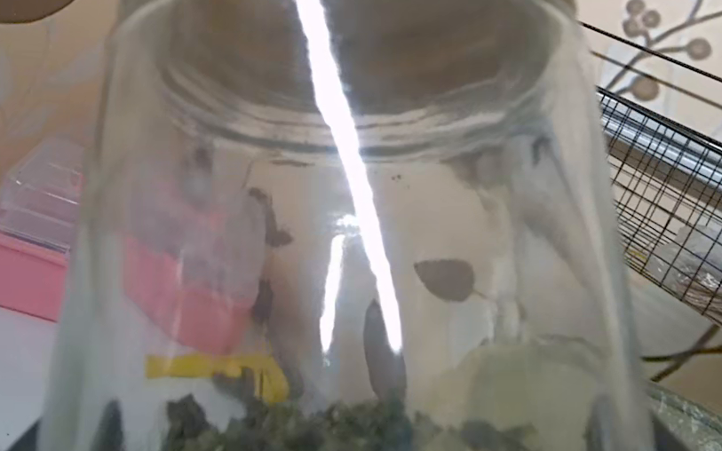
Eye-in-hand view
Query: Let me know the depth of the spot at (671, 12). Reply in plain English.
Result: The spot at (671, 12) appears at a camera distance of 21.2 in.
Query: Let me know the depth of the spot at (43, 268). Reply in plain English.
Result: The spot at (43, 268) appears at a camera distance of 24.9 in.
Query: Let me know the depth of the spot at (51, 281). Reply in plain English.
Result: The spot at (51, 281) appears at a camera distance of 25.1 in.
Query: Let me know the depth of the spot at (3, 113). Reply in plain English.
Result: The spot at (3, 113) appears at a camera distance of 28.4 in.
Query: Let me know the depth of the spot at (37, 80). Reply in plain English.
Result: The spot at (37, 80) appears at a camera distance of 28.6 in.
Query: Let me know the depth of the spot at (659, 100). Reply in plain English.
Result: The spot at (659, 100) appears at a camera distance of 21.5 in.
